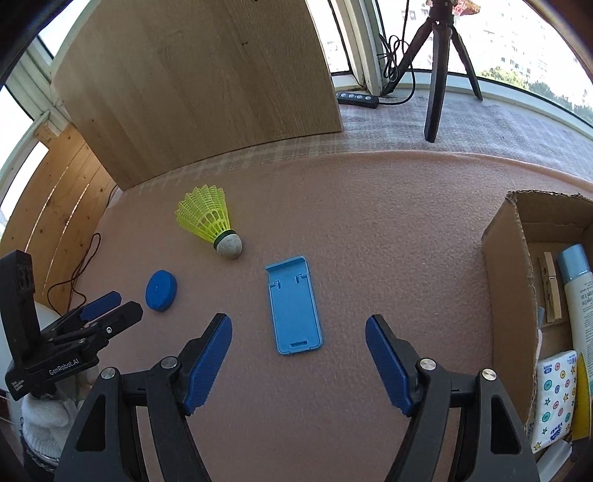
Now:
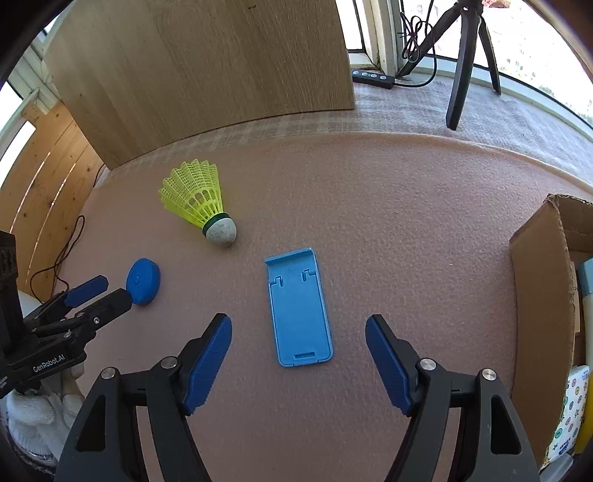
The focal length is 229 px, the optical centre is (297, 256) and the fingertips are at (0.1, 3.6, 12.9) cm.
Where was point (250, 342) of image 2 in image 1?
[254, 335]
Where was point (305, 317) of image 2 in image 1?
[298, 312]
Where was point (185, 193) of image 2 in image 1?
[197, 213]
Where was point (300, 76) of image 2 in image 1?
[292, 105]
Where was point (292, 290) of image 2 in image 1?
[288, 291]
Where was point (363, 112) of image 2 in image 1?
[349, 134]
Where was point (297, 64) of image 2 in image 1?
[288, 94]
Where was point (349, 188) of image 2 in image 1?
[335, 203]
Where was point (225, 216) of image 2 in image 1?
[232, 232]
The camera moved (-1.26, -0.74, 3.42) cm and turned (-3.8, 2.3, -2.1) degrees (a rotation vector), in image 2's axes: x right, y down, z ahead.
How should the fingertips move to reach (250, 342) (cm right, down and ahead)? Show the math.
Same point in image 1: (254, 335)
Lens distortion: small
Without the rotation = (254, 335) rotated by (3.8, -2.3, 2.1) degrees = (243, 317)
Shift in y = 317 − 342 = -25 px
Pixels from centre = 317 − 256 = 61 px
Depth = (focal length × move down − pixels from centre × move ahead) / shift = (229 × (-0.74) − 61 × 3.42) / (-25) = (-169.46 − 208.62) / (-25) = -378.08 / (-25) = 15.1 cm
Right of the camera ≈ -3.3 cm
Down from the camera ≈ 6.0 cm
Offset = (right, down, depth) − fingertips = (-3.3, 6.0, 15.1) − (0.1, 3.6, 12.9) = (-3.4, 2.4, 2.2) cm
Is that point where the fingertips would close? no
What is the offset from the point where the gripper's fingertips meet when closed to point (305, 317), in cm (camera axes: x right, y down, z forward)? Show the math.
Same point in image 1: (298, 312)
Lens distortion: small
Without the rotation = (298, 312) rotated by (3.8, -2.3, 2.1) degrees = (287, 296)
Shift in y = 296 − 317 = -21 px
Pixels from centre = 296 − 256 = 40 px
Depth = (focal length × move down − pixels from centre × move ahead) / shift = (229 × (-0.74) − 40 × 3.42) / (-21) = (-169.46 − 136.8) / (-21) = -306.26 / (-21) = 14.6 cm
Right of the camera = (x − centre x) × depth / focal length = (305 − 297) × 14.6 / 229 = 0.5 cm
Down from the camera = (y − centre y) × depth / focal length = (317 − 256) × 14.6 / 229 = 3.9 cm
Offset = (right, down, depth) − fingertips = (0.5, 3.9, 14.6) − (0.1, 3.6, 12.9) = (0.4, 0.3, 1.7) cm
Is that point where the fingertips would close? no
